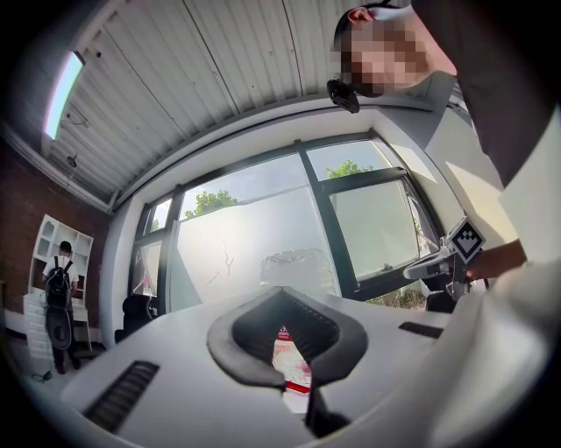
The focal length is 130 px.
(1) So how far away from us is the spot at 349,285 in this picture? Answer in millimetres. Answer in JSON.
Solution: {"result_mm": 727}
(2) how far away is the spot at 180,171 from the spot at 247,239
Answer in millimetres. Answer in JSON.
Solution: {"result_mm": 1332}
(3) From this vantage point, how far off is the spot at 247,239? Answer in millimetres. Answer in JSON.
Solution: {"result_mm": 1087}
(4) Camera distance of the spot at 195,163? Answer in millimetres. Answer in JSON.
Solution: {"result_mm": 1348}
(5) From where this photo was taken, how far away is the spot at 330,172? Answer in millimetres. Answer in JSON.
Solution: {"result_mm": 1159}
